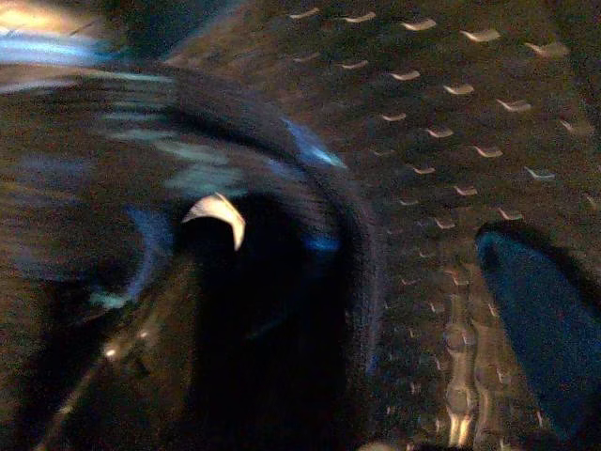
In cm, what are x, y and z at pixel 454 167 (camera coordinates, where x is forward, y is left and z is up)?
(23.7, -9.5, 3.3)

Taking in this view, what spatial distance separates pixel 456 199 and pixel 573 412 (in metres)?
0.193

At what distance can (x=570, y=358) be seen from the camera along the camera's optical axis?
0.074 metres

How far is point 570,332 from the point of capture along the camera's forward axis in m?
0.073

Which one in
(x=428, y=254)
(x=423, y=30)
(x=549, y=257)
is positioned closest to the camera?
(x=549, y=257)

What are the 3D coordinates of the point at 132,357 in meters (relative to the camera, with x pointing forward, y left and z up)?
(0.061, 0.027, -0.022)

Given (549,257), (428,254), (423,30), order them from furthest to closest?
(428,254) → (423,30) → (549,257)

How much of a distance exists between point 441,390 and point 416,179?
20.7 centimetres

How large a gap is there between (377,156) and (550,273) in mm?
185

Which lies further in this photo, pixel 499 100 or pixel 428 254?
pixel 428 254

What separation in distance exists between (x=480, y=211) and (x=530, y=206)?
0.032m

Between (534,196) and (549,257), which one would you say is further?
(534,196)

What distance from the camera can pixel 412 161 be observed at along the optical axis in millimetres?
247

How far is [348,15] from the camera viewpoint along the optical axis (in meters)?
0.205

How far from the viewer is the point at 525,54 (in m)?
0.183

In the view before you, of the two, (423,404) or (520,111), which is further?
(423,404)

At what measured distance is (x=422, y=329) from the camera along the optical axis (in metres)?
0.329

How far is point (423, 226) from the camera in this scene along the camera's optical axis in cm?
27.6

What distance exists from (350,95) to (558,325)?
188 millimetres

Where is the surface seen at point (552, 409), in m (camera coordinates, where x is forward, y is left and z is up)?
(0.076, -0.051, -0.038)

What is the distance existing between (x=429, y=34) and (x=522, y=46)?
1.74 inches

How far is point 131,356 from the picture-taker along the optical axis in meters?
0.061

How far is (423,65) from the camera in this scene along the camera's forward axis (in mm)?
208
